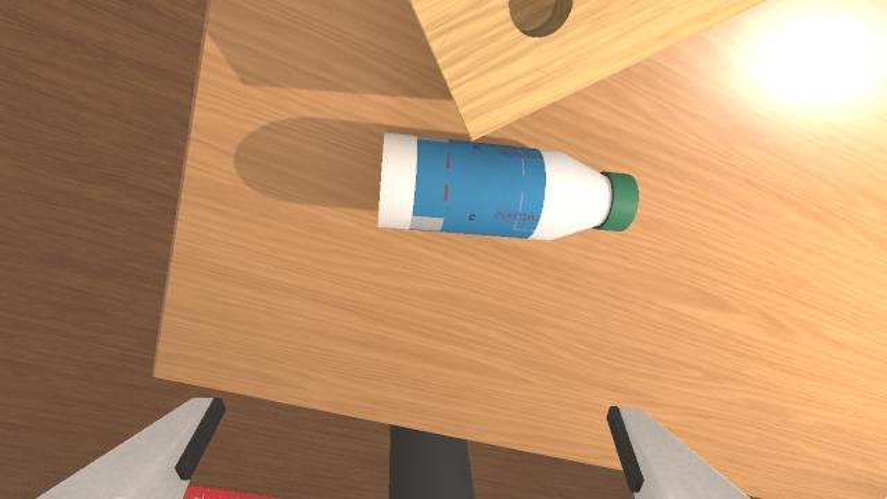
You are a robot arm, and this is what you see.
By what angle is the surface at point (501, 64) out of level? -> 0 degrees
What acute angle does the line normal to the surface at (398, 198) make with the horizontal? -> 86 degrees
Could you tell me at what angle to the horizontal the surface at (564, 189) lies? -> 33 degrees
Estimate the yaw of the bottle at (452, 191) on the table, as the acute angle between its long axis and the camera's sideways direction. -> 8 degrees
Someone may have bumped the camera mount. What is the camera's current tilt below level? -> 57 degrees
